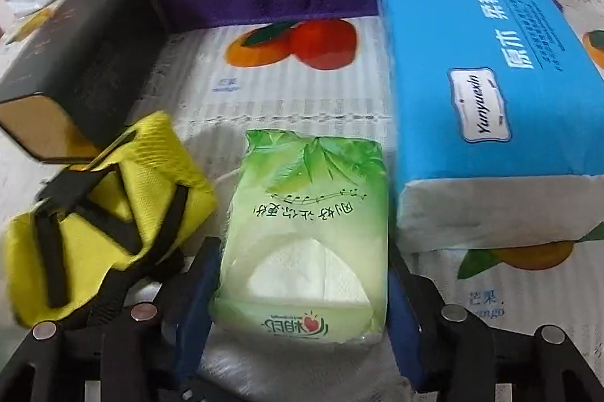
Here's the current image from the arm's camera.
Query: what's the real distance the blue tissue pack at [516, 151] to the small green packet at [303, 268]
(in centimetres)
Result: I get 6.9 centimetres.
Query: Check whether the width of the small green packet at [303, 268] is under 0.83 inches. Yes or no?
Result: No
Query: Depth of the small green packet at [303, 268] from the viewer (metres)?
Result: The camera is 0.096 metres from the small green packet at [303, 268].
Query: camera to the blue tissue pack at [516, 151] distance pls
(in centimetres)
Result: Depth: 8.3 centimetres.
